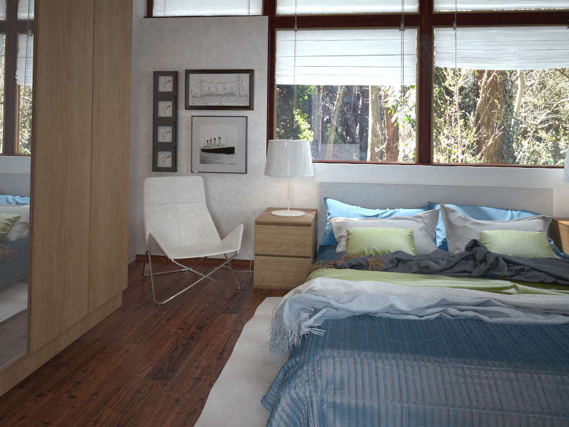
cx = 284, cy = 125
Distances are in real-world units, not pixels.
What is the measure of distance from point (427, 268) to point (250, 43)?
95.7 inches

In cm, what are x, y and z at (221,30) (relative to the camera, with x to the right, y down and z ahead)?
(-56, -85, 431)

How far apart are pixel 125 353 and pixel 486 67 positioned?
3429mm

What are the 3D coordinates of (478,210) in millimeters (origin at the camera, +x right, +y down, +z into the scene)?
(1525, 667, 3808)

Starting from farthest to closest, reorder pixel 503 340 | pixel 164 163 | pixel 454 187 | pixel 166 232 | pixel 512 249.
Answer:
pixel 164 163, pixel 454 187, pixel 166 232, pixel 512 249, pixel 503 340

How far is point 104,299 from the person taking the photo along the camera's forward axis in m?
2.62

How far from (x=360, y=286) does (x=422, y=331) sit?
0.40 meters

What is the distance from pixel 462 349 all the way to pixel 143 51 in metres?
3.53

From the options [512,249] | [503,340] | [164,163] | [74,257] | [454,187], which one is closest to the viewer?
[503,340]

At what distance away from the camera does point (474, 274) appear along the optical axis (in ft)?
8.77

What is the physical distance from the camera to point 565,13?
13.3 feet

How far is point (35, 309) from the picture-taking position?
6.71 ft

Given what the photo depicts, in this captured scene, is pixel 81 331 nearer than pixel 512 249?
Yes

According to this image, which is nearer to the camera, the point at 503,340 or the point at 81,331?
the point at 503,340

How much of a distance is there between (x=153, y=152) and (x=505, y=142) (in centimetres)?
306

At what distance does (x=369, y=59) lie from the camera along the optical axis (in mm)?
4249

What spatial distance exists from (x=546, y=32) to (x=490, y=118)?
85 cm

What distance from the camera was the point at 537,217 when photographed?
3578 mm

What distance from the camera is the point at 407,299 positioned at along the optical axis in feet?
7.74

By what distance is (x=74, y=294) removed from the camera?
2.34m

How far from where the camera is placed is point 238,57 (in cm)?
429

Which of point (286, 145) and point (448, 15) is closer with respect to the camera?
point (286, 145)

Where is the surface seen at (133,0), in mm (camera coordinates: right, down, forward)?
(-1328, -1096, 4268)
